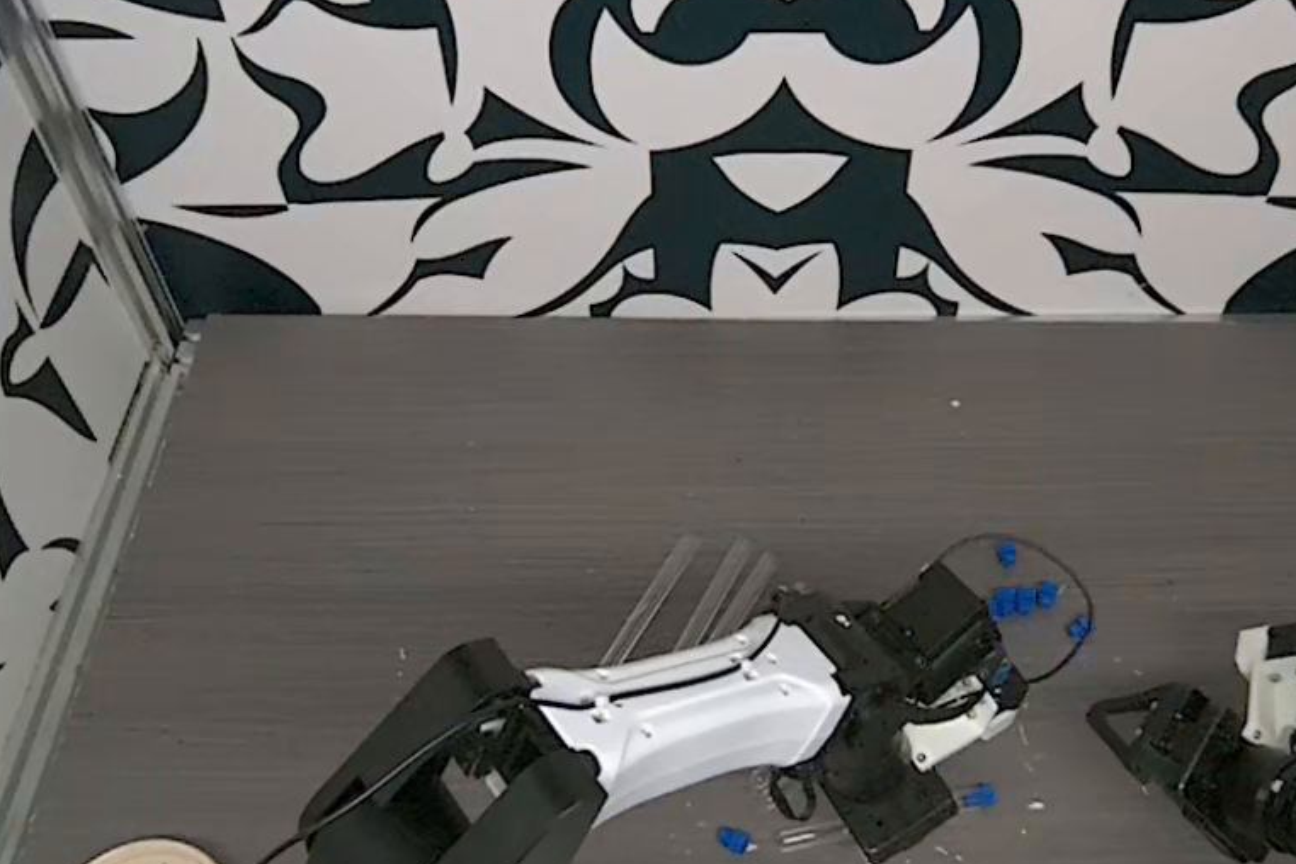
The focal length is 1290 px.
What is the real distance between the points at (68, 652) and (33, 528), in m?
0.107
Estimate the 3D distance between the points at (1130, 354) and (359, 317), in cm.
75.9
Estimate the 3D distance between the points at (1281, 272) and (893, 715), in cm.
80.1
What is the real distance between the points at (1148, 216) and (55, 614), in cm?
103.6
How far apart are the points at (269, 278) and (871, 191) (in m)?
0.584
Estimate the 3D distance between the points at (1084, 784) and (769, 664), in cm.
41.3
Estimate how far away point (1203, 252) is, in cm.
123.8
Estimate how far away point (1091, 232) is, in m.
1.223
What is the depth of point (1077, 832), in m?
0.924
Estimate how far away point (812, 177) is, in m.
1.176
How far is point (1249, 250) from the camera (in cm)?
123.2
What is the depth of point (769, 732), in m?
0.614
